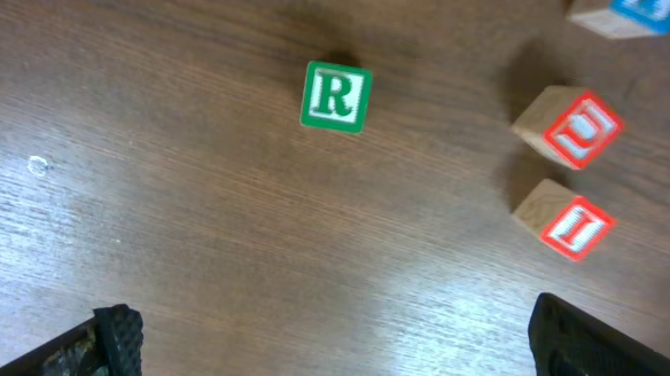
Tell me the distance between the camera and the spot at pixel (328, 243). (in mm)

About 234 mm.

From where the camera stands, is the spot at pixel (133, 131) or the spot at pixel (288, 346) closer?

The closer one is the spot at pixel (133, 131).

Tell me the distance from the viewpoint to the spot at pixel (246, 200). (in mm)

I'd say 223 mm.

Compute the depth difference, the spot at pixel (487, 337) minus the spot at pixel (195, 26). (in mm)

71 mm more distance.

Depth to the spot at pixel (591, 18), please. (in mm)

Roughly 185 mm from the viewpoint.

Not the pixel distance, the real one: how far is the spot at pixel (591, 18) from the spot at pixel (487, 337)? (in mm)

Somewhere around 204 mm.

